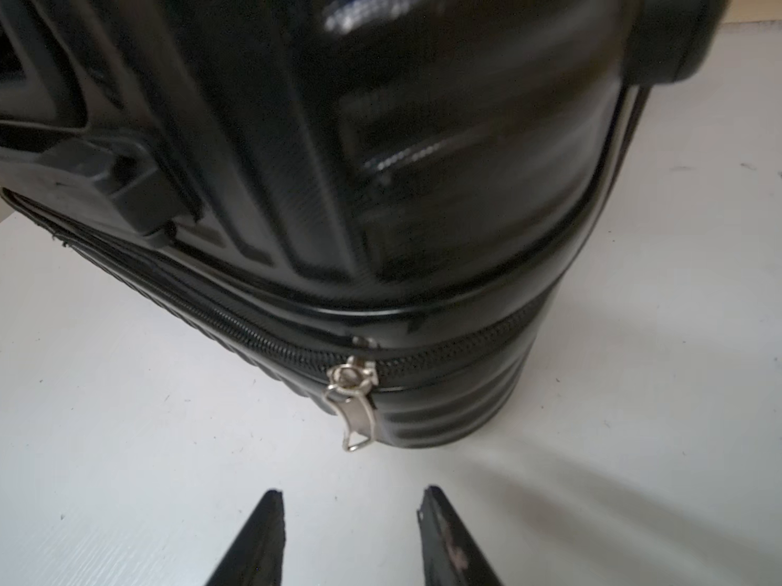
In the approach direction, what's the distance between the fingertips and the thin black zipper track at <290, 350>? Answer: Estimated 3.6 cm.
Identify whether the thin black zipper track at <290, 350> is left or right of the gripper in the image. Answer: Left, no doubt.
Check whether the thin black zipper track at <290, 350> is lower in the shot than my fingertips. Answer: No.
